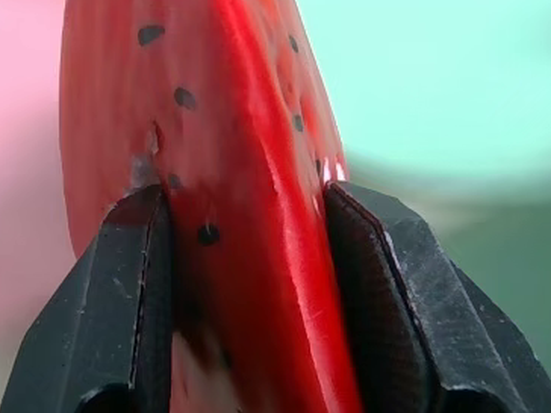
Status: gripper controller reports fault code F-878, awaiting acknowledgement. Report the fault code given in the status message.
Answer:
The fault code is F-878.
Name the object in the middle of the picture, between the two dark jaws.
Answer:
It looks like a toy watermelon wedge, red with dark seed marks.
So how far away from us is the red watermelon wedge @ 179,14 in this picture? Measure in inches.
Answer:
Estimated at 3.0in.
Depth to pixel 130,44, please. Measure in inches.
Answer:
About 3.5in from the camera.
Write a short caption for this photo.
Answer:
A black gripper closes around a shiny red watermelon wedge with dark seed spots.
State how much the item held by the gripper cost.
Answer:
Can't tell from the photo.
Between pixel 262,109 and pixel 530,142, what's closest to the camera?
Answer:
Closer: pixel 262,109
